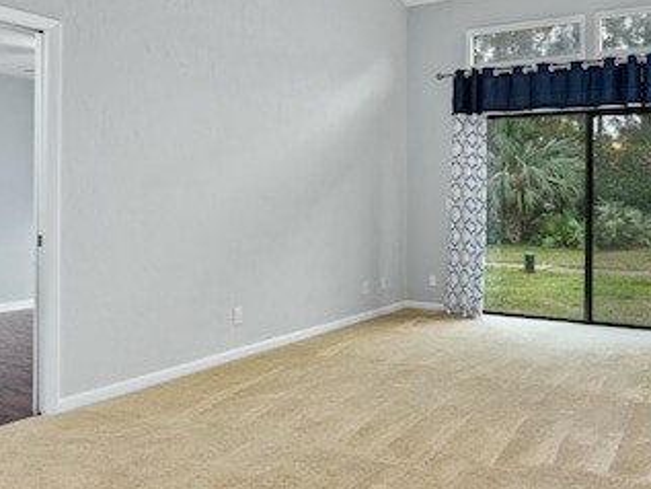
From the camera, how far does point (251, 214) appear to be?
15.7 feet

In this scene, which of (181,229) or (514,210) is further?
(514,210)

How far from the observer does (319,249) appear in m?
5.43

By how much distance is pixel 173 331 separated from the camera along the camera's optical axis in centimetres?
429

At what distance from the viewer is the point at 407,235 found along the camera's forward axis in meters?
6.58

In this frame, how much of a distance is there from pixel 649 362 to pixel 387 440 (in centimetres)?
229

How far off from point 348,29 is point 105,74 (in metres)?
2.48

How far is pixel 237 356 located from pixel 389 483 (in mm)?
2272

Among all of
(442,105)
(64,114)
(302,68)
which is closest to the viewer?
(64,114)

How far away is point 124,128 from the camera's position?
3.94 metres

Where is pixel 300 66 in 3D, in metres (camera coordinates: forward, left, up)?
(5.15, 0.18, 1.42)

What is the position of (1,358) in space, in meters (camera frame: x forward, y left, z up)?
(5.19, 2.34, -0.83)

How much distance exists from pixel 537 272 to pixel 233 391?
3233 millimetres

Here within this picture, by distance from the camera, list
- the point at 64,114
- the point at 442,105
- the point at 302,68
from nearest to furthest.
the point at 64,114
the point at 302,68
the point at 442,105

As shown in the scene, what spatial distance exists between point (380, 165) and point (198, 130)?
225cm

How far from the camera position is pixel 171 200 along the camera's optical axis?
13.8 feet

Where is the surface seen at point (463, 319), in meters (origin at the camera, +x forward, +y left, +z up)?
(5.95, -1.31, -0.70)

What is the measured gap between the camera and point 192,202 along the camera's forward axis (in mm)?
4350

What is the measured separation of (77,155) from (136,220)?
0.52 metres

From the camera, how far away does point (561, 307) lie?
18.8ft

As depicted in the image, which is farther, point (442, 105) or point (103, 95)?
point (442, 105)

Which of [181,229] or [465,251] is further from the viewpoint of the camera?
[465,251]

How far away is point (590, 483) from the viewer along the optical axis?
8.10 feet
